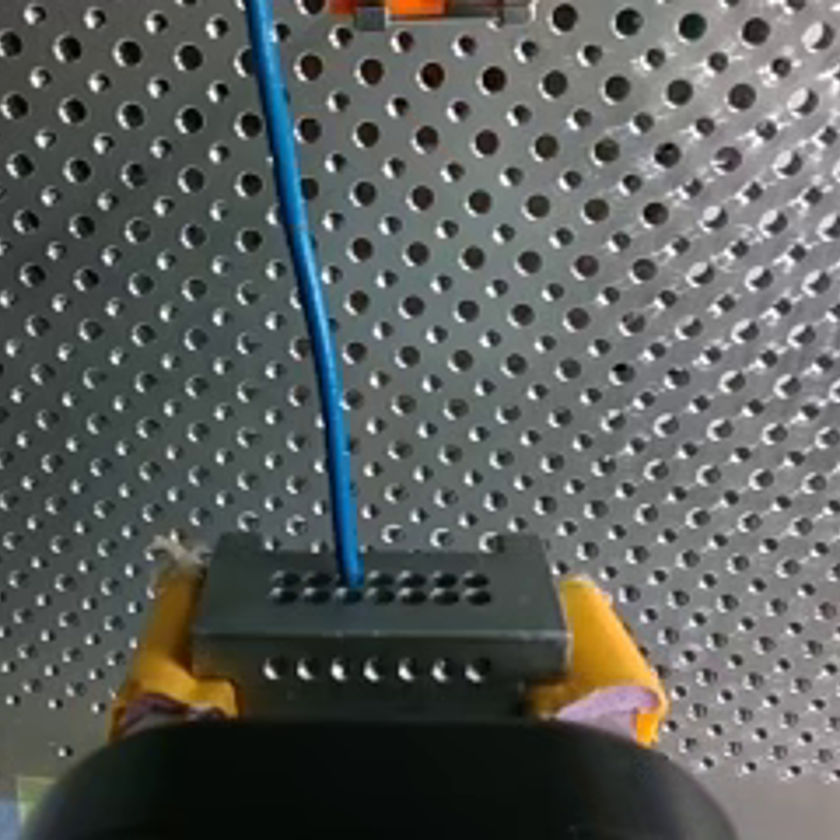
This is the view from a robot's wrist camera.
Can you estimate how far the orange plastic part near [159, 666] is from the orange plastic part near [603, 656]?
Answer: Approximately 2.1 inches.
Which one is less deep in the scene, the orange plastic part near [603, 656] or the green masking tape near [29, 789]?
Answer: The orange plastic part.
